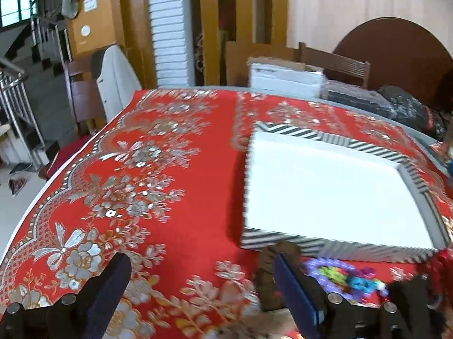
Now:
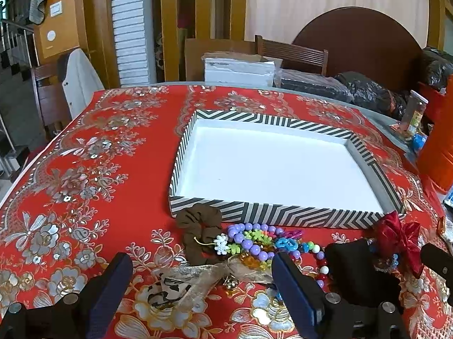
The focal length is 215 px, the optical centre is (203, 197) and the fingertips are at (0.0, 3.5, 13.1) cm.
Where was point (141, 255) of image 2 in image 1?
[206, 291]
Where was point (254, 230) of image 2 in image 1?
[328, 267]
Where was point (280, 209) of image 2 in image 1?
[356, 246]
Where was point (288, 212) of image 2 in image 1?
[362, 249]
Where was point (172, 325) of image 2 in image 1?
out of view
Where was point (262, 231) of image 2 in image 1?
[335, 268]
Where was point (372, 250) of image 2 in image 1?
[425, 286]
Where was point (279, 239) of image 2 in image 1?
[352, 278]
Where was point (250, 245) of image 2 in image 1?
[324, 283]
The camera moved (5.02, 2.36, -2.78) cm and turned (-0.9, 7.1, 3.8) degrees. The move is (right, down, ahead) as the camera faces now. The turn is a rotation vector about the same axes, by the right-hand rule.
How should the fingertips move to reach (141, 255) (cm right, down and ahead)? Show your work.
In image 1: (206, 291)
Lens distortion: too large to triangulate
Depth: about 21.2 cm
Right of the camera: about -6.4 cm
Down from the camera: about 6.0 cm
From the fingertips = (right, down, depth) - fingertips = (-6.4, 6.0, 21.2) - (0.0, 3.5, 13.1) = (-6.4, 2.5, 8.1) cm
Between the fingers? no
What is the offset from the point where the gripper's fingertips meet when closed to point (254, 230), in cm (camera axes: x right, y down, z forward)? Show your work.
In image 1: (328, 267)
Lens distortion: too large to triangulate
Depth: about 21.5 cm
Right of the camera: about 5.3 cm
Down from the camera: about 3.4 cm
From the fingertips = (right, down, depth) - fingertips = (5.3, 3.4, 21.5) - (0.0, 3.5, 13.1) = (5.3, -0.1, 8.4) cm
Between the fingers? no
